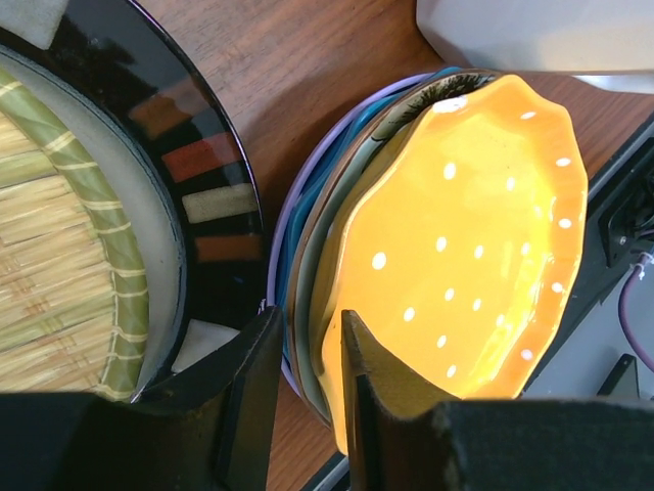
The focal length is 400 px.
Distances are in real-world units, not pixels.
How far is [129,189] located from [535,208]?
0.675 ft

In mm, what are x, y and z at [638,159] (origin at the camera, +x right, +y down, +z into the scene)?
(316, -93, 408)

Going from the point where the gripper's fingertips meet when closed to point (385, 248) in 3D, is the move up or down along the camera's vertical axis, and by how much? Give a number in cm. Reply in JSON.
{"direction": "up", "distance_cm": 2.5}

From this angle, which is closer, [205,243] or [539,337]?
[205,243]

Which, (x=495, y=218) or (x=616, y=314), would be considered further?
(x=616, y=314)

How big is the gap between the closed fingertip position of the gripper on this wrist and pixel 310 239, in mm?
28

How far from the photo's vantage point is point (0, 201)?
107mm

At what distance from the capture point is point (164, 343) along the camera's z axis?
16.2 cm

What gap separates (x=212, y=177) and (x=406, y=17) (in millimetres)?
135

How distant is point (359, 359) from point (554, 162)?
6.97 inches

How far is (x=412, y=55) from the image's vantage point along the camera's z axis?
0.21 metres

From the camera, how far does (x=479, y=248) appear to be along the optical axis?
0.21 m

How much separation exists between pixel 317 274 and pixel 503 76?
0.361ft

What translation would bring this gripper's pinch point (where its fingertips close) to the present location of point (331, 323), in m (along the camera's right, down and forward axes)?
(0.007, 0.004, 0.005)

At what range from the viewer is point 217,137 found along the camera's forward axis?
0.14 meters

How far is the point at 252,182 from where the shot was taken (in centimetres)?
15.4

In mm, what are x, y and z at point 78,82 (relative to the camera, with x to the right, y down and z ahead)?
(-79, -51, 122)

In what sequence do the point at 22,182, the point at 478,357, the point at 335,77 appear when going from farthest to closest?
the point at 478,357
the point at 335,77
the point at 22,182

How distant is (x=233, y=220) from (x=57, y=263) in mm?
60

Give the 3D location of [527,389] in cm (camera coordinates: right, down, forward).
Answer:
(19.5, 14.1, 39.7)

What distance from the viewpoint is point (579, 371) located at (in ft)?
1.53

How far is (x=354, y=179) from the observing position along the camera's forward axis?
0.15m

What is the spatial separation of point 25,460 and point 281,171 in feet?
0.54

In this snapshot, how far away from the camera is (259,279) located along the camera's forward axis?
168 mm

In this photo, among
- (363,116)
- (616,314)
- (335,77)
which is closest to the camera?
(363,116)

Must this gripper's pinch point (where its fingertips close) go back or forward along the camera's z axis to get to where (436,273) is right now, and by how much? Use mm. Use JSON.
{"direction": "forward", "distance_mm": 45}

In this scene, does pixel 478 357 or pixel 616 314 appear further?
pixel 616 314
